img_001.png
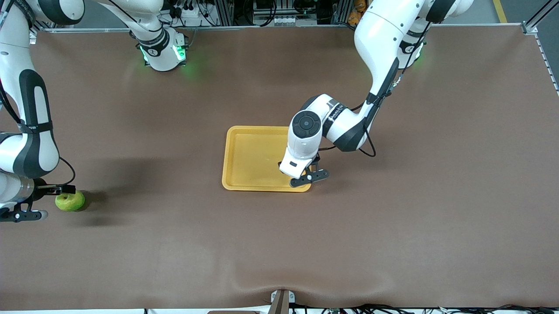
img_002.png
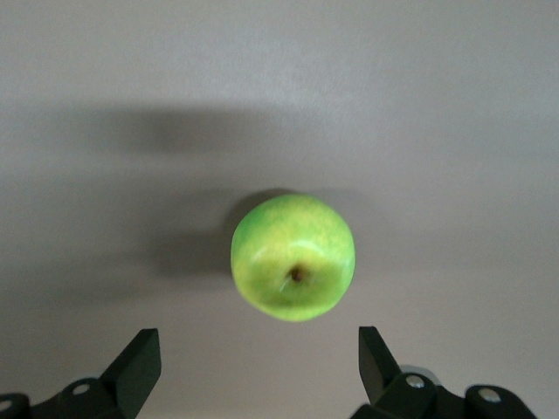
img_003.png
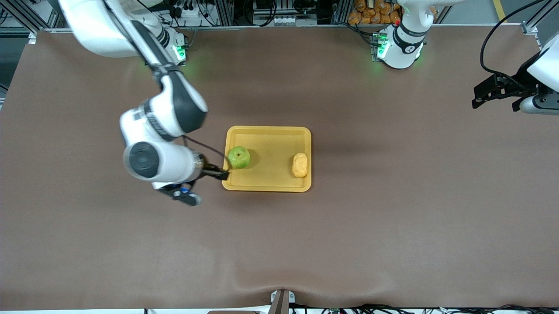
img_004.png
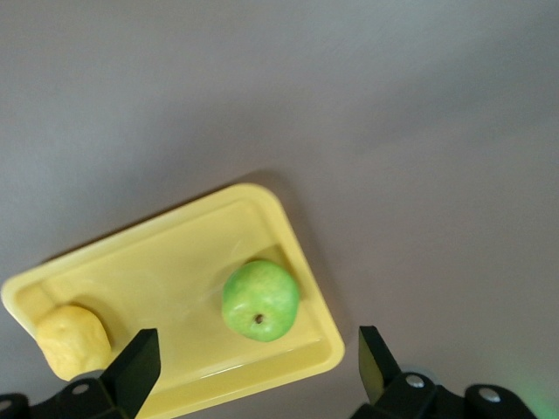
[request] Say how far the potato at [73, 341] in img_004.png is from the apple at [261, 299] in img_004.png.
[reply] Estimated: 8.7 in.
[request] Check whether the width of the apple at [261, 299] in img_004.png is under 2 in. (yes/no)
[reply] no
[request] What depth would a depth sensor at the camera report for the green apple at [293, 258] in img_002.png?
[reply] 7.9 in or so.
